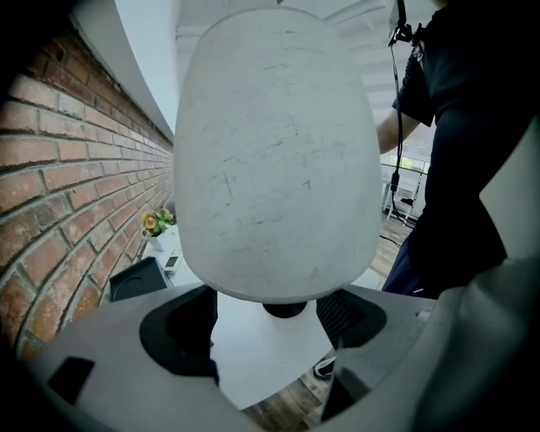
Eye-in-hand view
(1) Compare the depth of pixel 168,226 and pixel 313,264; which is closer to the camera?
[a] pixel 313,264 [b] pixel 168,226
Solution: a
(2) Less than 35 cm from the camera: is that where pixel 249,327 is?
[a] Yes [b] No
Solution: a
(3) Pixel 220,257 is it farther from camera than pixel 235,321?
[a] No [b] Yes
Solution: a
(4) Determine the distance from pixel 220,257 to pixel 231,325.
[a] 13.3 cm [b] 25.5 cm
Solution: b
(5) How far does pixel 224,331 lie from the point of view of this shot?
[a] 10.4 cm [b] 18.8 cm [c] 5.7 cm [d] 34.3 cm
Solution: b
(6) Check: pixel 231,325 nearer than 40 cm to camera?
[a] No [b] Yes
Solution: b
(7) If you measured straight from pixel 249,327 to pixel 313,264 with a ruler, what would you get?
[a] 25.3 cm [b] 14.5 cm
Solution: a
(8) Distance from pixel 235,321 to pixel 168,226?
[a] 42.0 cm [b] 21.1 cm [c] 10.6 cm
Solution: a
